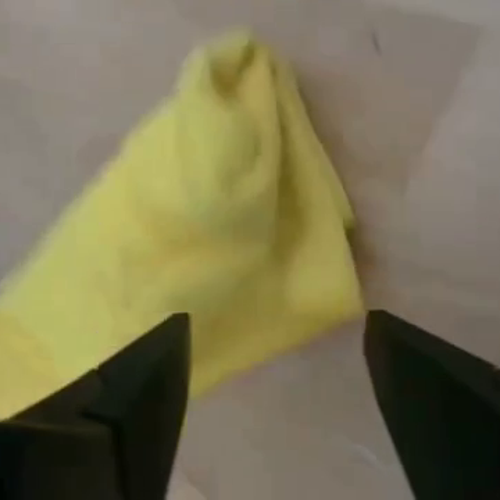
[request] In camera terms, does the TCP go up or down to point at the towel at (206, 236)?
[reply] up
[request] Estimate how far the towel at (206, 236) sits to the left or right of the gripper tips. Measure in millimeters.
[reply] left 19
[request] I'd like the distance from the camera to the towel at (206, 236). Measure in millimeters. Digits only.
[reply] 143
